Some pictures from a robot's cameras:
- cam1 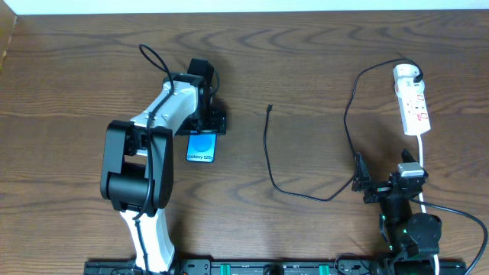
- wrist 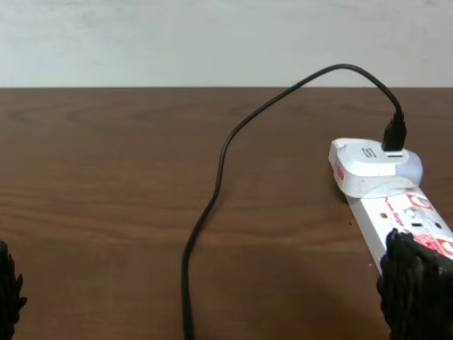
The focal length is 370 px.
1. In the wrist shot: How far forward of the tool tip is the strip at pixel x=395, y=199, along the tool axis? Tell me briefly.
Looks like 203 millimeters.
